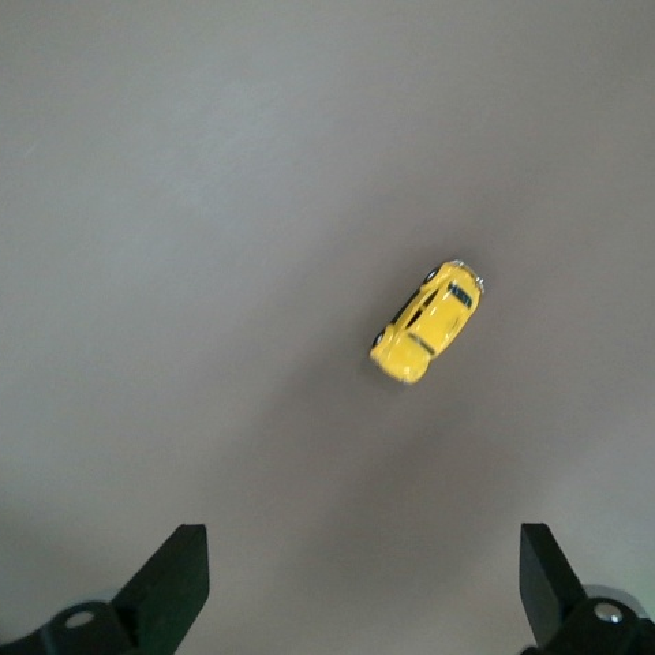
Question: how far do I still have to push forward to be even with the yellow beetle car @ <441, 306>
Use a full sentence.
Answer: The gripper's remaining advance to be level with the yellow beetle car @ <441, 306> is 10.0 in.

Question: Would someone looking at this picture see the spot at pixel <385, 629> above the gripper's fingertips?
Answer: No.

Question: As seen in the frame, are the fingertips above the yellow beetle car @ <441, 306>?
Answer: No.

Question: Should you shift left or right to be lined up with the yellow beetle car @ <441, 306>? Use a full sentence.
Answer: Relative to my fingers, the yellow beetle car @ <441, 306> is on my right.

